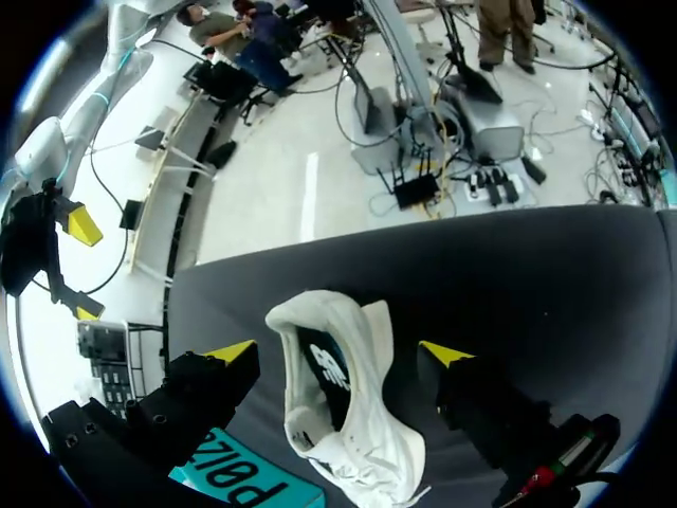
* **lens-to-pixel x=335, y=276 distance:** 0.29 meters
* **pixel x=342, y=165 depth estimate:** 1.30 meters
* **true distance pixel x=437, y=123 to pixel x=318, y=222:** 0.84 meters
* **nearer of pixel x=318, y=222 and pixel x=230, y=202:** pixel x=318, y=222
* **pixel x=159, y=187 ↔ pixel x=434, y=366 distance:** 3.27 meters
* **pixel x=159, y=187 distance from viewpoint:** 2.10 meters
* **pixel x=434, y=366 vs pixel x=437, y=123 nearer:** pixel x=434, y=366
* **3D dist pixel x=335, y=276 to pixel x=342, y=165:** 1.18 meters
